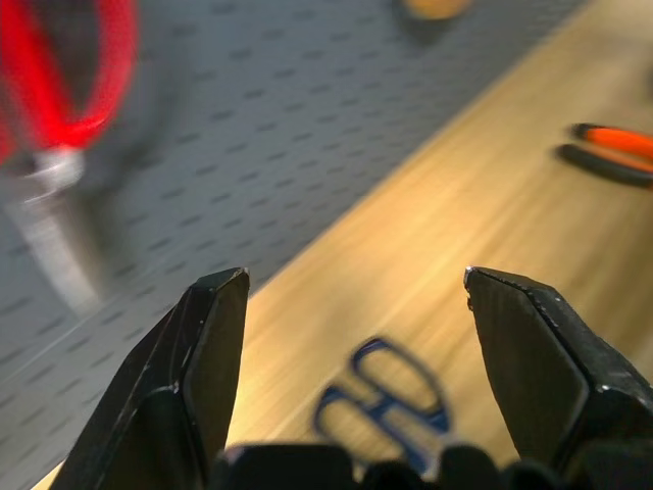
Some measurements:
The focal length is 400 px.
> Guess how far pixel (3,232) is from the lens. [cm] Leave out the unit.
17.3
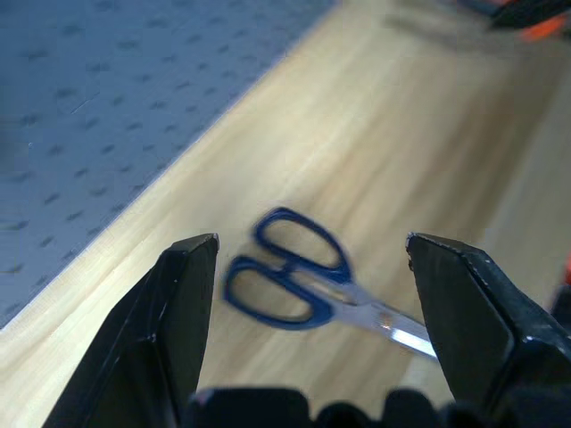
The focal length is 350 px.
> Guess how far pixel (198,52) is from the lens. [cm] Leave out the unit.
24.4
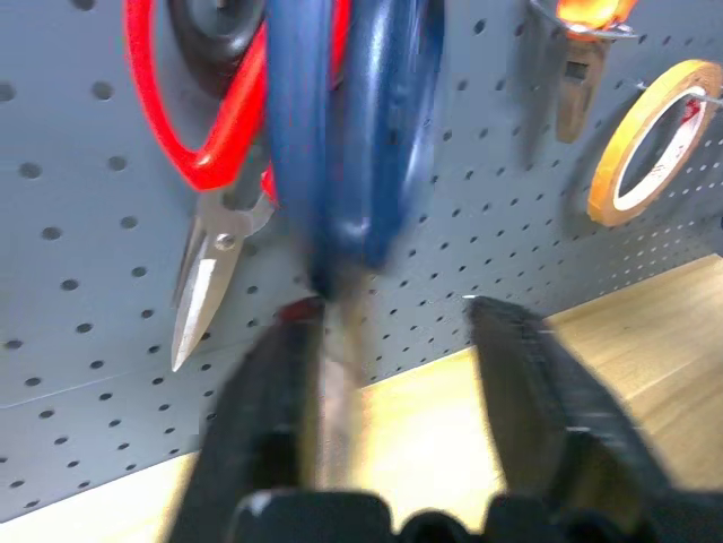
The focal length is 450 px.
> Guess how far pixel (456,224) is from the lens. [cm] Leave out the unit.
26.2
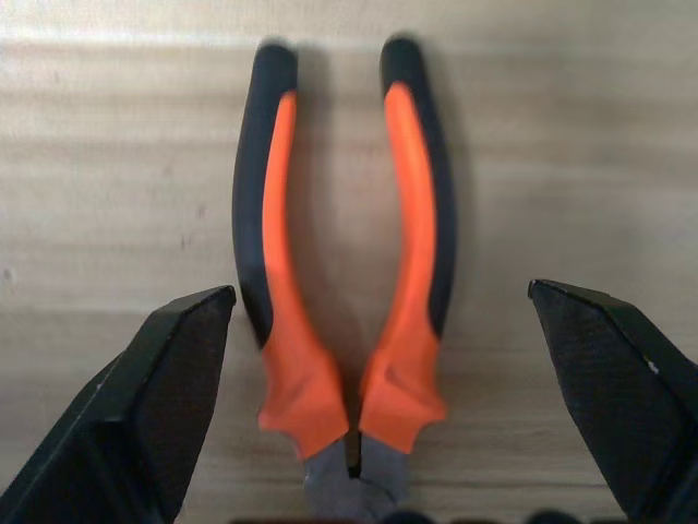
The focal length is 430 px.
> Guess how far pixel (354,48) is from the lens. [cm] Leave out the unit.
12.0
